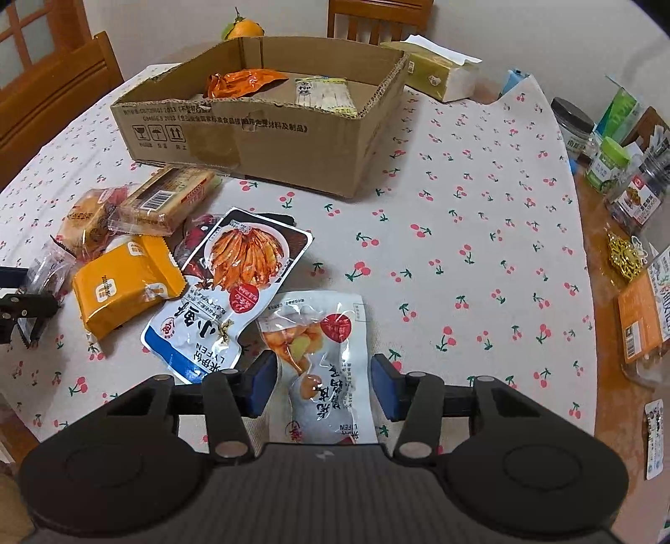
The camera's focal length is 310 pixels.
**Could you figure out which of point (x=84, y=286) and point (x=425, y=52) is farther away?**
The more distant is point (x=425, y=52).

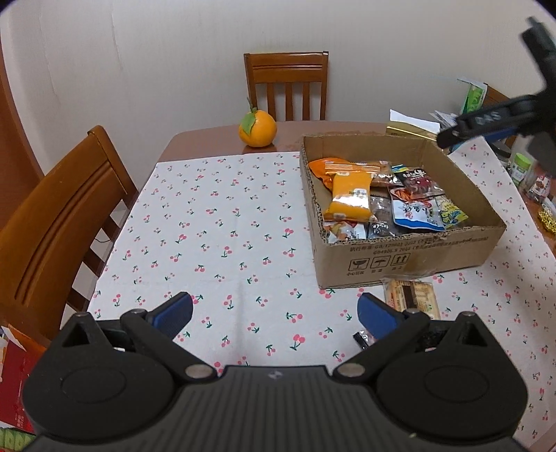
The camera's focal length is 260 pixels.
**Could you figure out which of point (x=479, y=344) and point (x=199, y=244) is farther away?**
The more distant is point (x=199, y=244).

